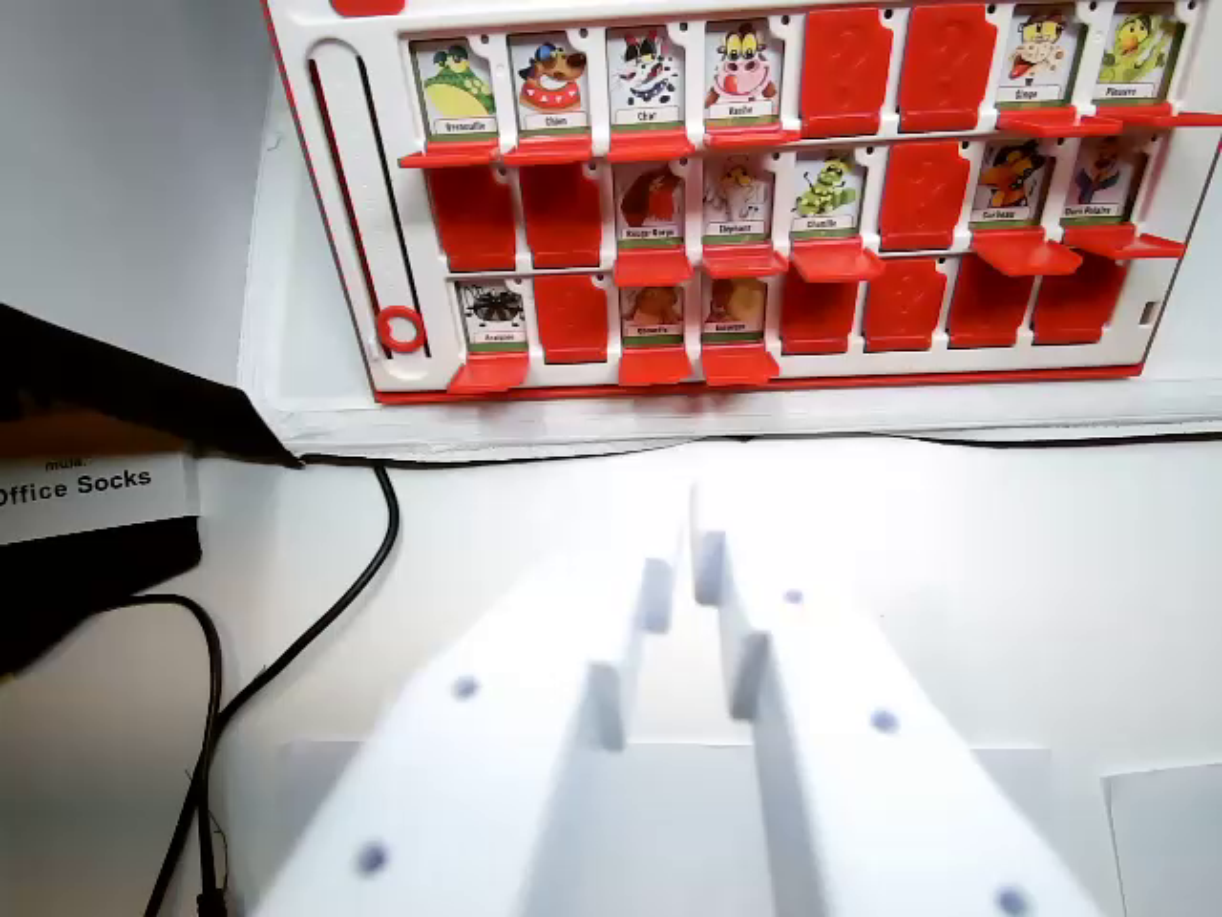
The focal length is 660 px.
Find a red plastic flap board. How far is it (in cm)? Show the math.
Location: (948, 48)
Edges: (903, 62), (988, 73)
Apparent size = √((988 − 903)² + (73 − 62)²) = 86 px
Actual size ≈ 2.8 cm
Depth = focal length × actual size / apparent size = 660 × 2.8 / 86 = 21.5 cm
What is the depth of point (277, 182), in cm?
32.5
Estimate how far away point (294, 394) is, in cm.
29.6
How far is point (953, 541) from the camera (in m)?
0.274
